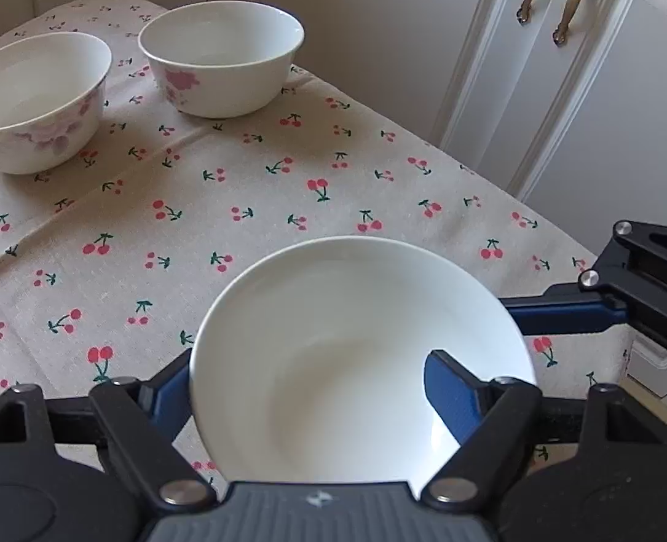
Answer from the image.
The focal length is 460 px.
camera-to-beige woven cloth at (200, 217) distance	236 millimetres.
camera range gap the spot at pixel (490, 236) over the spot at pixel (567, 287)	109 millimetres.
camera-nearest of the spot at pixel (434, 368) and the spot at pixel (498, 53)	The spot at pixel (434, 368).
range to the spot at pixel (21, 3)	487 millimetres.
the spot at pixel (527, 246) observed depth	263 millimetres.
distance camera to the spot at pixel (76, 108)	203 millimetres.
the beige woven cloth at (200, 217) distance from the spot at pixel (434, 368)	151 millimetres.
